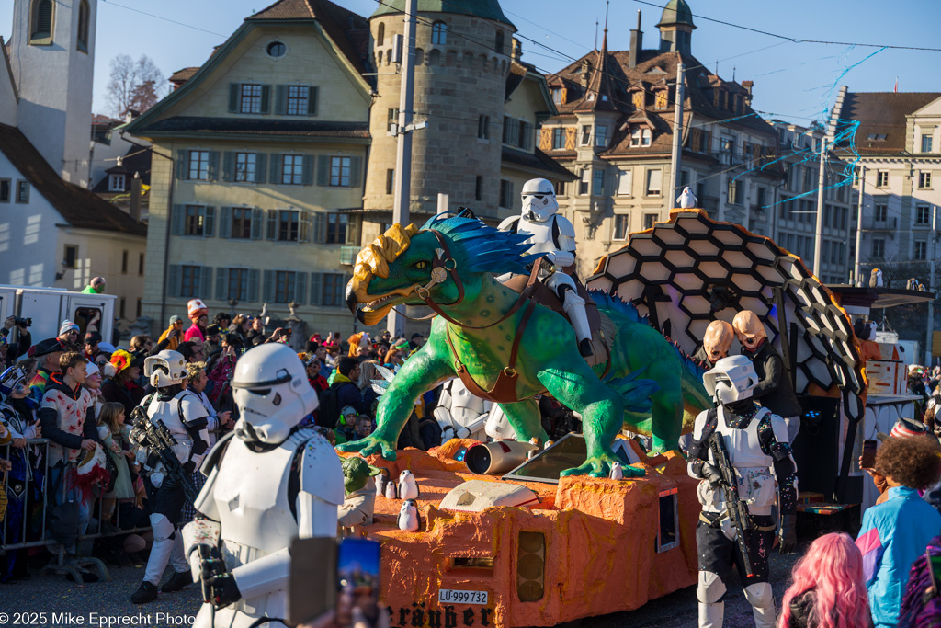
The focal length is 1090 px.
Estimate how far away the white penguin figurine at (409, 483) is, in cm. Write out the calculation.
Opposite edges: (407, 469), (407, 500)
True size ≈ 20.6 cm
Size in pixels = 500 - 469 = 31 px
Distance = focal length * true size / size in pixels = 1090 * 20.6 / 31 = 724.3 cm
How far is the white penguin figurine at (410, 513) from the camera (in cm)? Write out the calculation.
Opposite edges: (409, 499), (410, 531)
True size ≈ 20.0 cm
Size in pixels = sqrt((410 - 409)^2 + (531 - 499)^2) = 32 px
Distance = focal length * true size / size in pixels = 1090 * 20.0 / 32 = 681.2 cm
